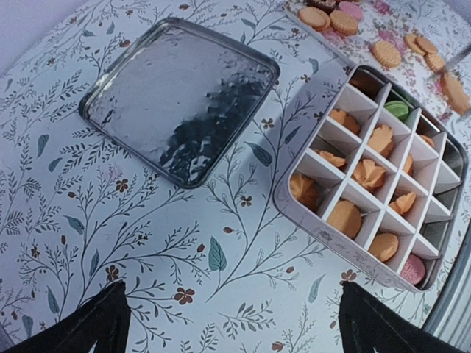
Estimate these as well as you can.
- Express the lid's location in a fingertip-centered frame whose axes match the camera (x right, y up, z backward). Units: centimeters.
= (-6.5, 13.4, -17.3)
